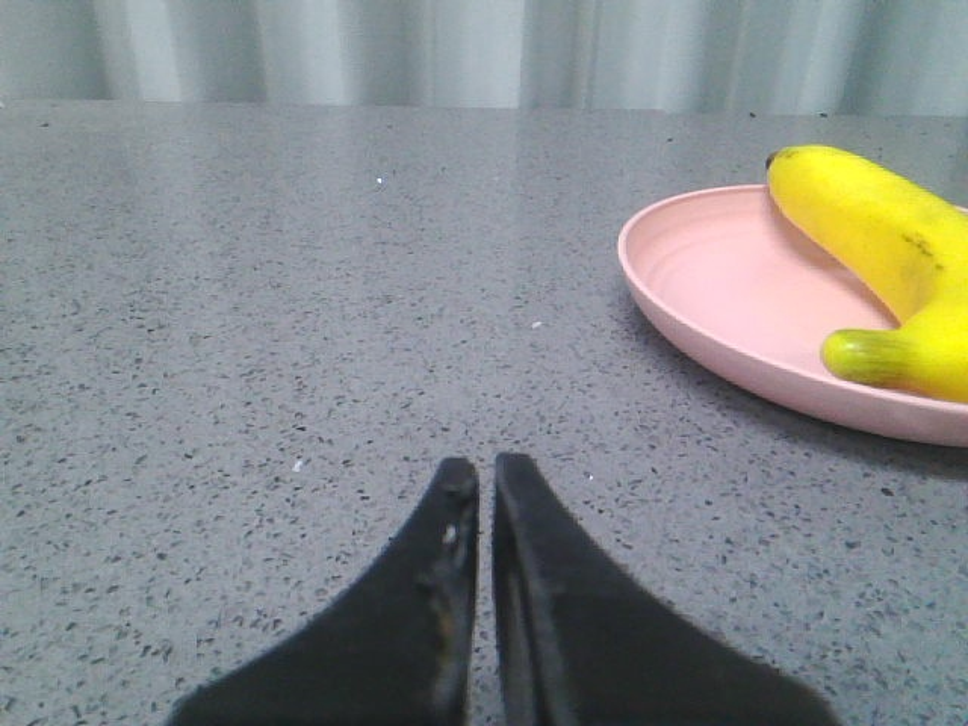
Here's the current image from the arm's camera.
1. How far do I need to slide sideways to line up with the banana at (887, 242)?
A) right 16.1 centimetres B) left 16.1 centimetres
A
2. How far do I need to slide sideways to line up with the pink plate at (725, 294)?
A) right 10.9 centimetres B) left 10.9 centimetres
A
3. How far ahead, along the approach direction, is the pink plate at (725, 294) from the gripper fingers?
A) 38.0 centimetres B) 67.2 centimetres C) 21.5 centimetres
C
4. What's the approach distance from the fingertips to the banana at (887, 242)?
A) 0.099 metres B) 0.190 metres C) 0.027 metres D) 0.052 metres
B
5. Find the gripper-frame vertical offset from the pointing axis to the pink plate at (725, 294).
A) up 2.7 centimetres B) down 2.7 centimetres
B
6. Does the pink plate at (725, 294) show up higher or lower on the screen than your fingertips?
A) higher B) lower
A
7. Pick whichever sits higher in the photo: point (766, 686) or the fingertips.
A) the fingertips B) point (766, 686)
A
